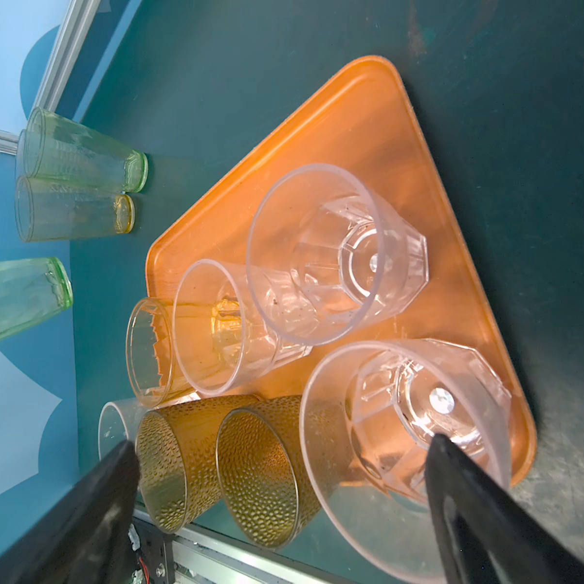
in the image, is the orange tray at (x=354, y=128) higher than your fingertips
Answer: Yes
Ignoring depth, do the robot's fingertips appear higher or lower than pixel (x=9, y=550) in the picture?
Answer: Higher
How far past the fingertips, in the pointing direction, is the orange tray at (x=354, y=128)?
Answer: Approximately 20.8 cm
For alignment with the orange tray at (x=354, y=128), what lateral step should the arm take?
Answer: Right by 6.5 cm
